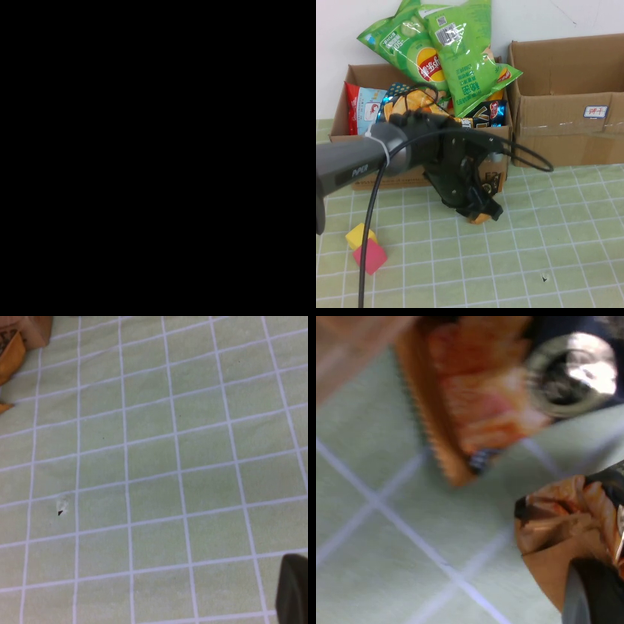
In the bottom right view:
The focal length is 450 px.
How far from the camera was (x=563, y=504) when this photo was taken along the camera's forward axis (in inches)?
5.05

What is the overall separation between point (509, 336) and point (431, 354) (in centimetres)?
2.5

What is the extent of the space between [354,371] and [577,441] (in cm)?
8.0

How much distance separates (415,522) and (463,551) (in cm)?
2.0

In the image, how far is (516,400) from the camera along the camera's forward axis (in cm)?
13.7

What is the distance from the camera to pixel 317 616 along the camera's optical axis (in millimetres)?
155

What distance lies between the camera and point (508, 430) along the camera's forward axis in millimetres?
143

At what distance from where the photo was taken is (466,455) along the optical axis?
0.477 ft

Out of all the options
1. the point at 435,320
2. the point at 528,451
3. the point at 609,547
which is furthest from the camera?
the point at 528,451

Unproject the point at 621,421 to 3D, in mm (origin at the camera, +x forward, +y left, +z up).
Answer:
(163, -52, 17)

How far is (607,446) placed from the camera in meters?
0.164

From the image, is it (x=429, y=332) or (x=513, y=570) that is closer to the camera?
(x=429, y=332)

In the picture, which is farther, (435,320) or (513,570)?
(513,570)

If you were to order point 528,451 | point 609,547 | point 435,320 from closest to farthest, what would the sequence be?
point 609,547
point 435,320
point 528,451

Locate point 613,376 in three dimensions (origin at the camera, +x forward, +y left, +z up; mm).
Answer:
(128, -39, 25)

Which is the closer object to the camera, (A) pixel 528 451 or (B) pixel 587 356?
(B) pixel 587 356

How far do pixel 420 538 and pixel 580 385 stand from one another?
7.3cm

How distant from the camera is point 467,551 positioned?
16.0 cm

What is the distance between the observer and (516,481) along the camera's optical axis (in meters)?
0.160

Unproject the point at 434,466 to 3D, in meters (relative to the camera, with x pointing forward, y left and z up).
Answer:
(0.156, 0.012, 0.001)

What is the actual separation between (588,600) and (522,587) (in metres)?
0.072

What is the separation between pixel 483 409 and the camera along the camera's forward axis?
0.456ft

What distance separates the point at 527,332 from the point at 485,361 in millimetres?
14
